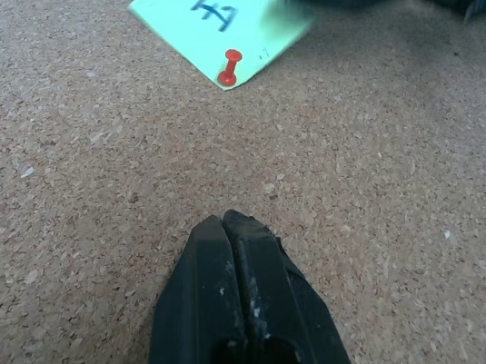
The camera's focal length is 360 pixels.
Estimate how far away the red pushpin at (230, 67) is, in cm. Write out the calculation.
Actual size: about 1.4 cm
Endpoints: (224, 86), (236, 50)
Size in pixels = sqrt((236 - 224)^2 + (86 - 50)^2) = 38 px
Depth = focal length * actual size / size in pixels = 360 * 1.4 / 38 = 13.3 cm
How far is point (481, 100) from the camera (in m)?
0.158
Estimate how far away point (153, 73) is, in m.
0.148
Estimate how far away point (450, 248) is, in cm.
11.0
